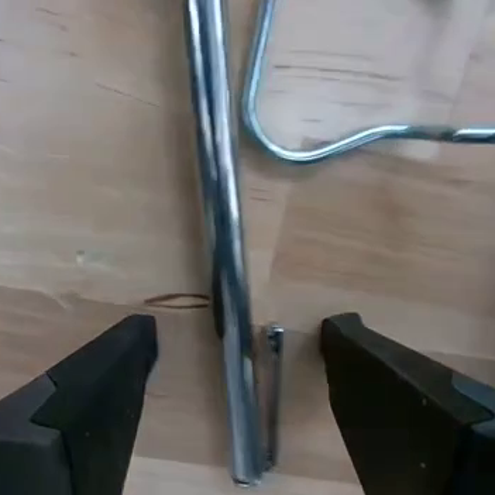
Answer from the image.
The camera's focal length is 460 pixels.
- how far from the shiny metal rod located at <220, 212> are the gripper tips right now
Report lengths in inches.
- I'd put it at 1.4 inches.
